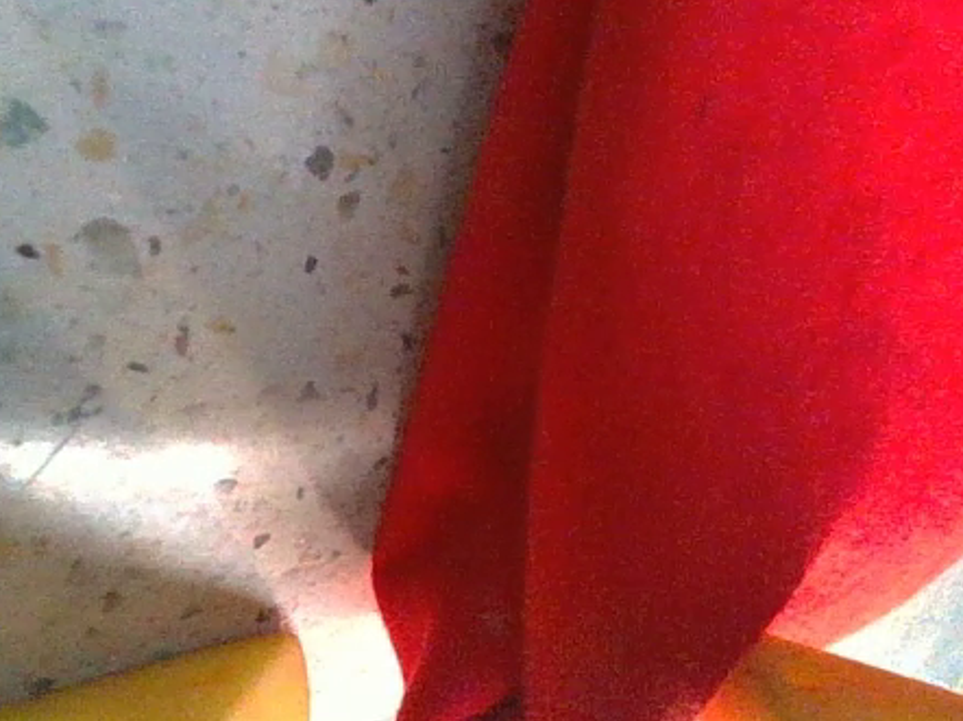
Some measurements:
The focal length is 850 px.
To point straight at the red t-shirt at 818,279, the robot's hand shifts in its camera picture up.
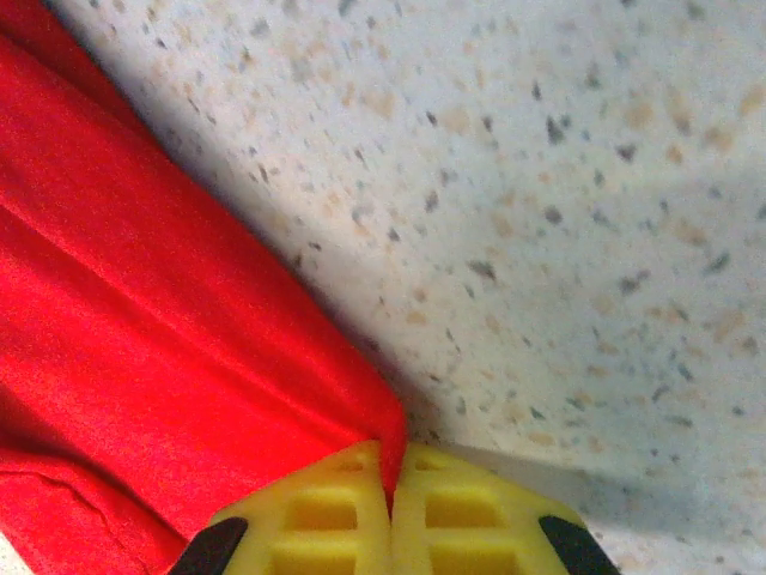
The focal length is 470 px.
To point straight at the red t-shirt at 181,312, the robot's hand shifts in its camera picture up.
